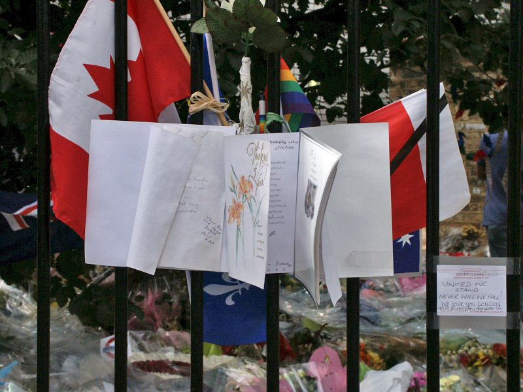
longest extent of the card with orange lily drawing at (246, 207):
0.20 m
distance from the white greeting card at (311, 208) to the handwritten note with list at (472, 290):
0.28 m
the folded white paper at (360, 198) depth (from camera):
1.25 m
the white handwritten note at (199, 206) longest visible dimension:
0.20 m
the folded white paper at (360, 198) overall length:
0.21 m
